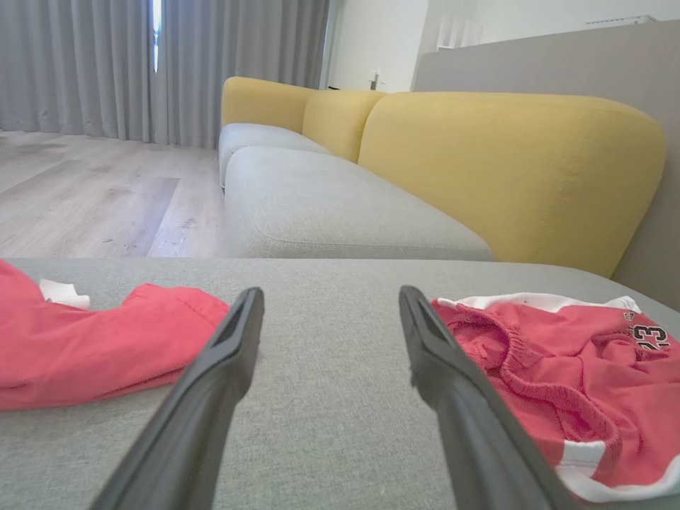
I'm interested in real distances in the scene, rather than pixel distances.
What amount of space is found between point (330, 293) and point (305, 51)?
3.51 meters

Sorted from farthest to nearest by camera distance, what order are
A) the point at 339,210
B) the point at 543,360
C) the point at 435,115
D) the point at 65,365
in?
the point at 435,115 → the point at 339,210 → the point at 543,360 → the point at 65,365

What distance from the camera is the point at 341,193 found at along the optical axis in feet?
2.75

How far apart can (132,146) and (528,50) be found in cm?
286.5

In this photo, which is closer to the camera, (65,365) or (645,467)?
(65,365)

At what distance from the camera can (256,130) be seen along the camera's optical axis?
2.05 metres

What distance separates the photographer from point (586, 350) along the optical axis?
288 millimetres

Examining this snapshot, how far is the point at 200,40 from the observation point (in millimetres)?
2972

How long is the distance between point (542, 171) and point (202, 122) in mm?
3185

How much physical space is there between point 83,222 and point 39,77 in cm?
239.0

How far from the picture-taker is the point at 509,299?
13.30 inches

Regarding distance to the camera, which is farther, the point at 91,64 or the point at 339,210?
the point at 91,64

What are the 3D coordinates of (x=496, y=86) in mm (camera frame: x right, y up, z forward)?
(574, 621, 1302)

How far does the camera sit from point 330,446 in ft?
0.63

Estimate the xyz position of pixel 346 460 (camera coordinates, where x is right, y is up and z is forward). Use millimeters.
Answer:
(4, -115, 186)

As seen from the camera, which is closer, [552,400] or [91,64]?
[552,400]

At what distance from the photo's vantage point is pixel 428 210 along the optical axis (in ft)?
3.00

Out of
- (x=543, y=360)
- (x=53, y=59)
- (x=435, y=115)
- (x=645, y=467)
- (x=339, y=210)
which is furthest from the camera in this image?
(x=53, y=59)

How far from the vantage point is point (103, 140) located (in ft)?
9.47

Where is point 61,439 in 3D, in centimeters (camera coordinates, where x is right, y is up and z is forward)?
(-14.5, -9.6, 16.6)

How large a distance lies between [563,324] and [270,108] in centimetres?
261.3

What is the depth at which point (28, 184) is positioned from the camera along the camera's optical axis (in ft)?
5.26

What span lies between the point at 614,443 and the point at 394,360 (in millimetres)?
140
